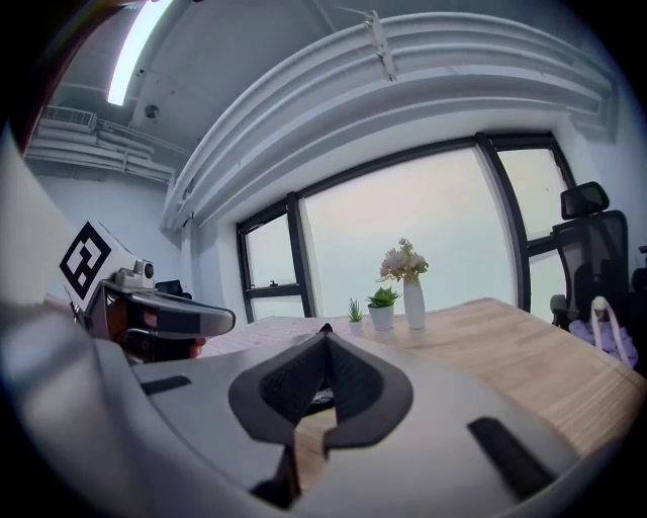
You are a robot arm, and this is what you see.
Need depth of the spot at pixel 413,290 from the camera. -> Around 500 millimeters.
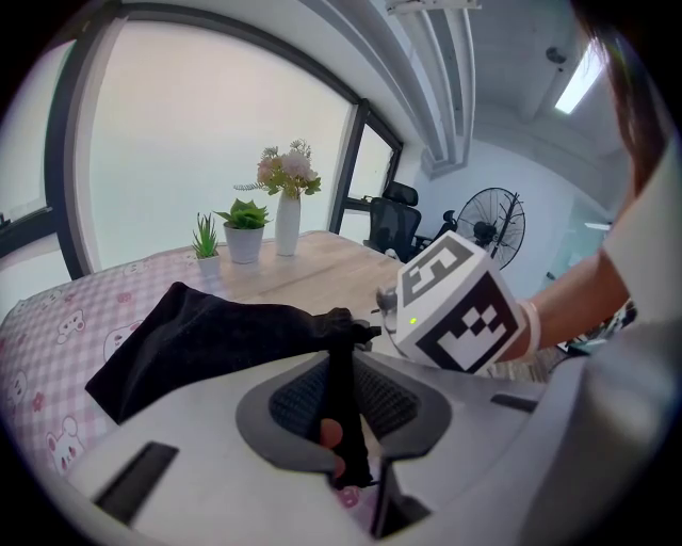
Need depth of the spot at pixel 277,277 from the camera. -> Around 380 millimeters.
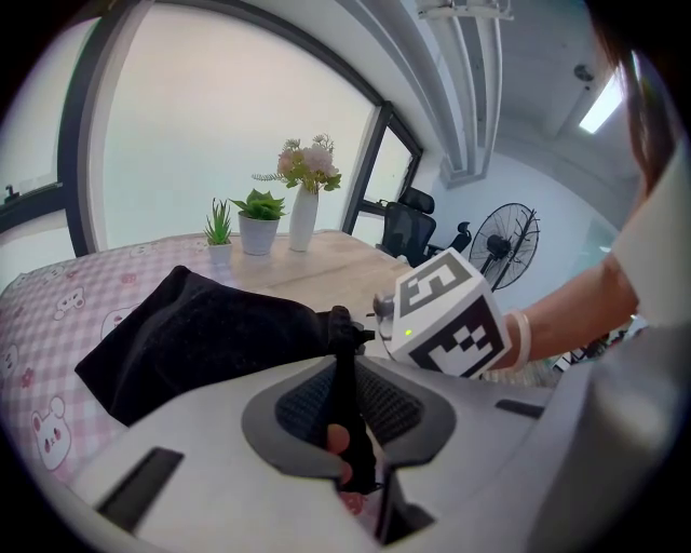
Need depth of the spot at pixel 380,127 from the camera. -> Around 1023 millimeters.
